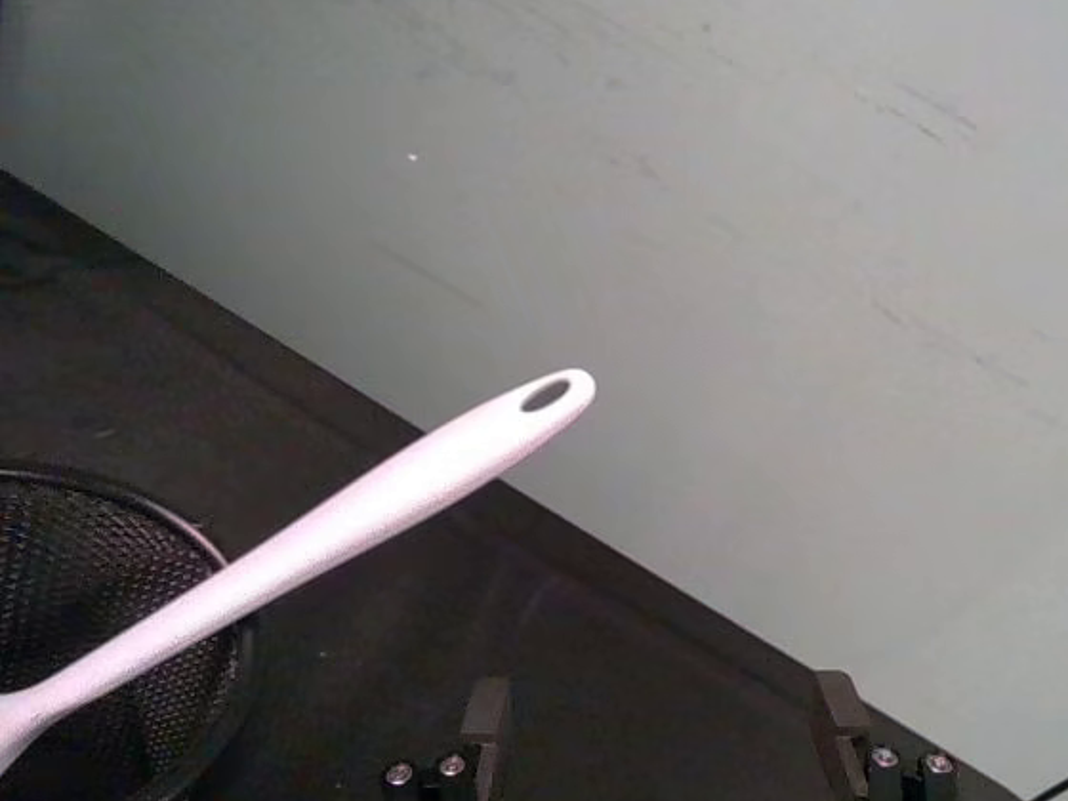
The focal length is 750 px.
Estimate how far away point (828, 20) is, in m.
0.55
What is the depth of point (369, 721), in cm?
27.0
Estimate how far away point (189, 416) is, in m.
0.33
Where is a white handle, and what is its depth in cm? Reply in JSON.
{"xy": [485, 441], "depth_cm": 14.8}
